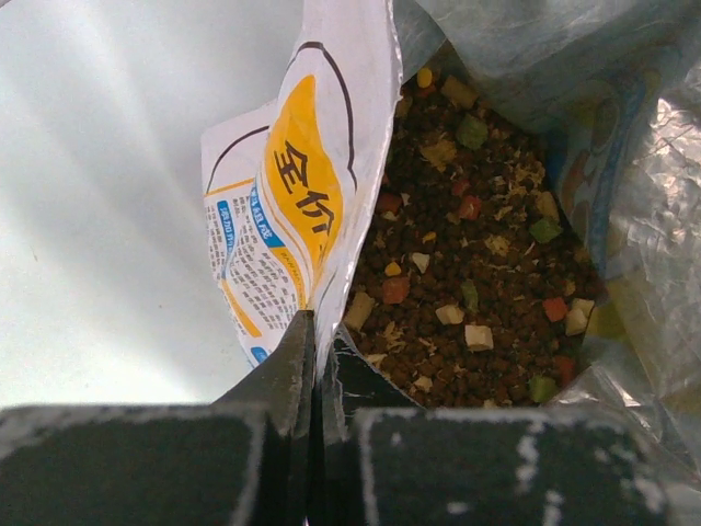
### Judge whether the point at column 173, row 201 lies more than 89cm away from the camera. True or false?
False.

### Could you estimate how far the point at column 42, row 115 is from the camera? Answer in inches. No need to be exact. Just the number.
14

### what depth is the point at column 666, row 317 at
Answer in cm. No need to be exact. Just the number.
17

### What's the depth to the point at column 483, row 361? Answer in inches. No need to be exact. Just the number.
10

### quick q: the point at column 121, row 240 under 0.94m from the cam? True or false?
True.

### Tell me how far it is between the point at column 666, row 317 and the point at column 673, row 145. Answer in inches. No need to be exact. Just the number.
2

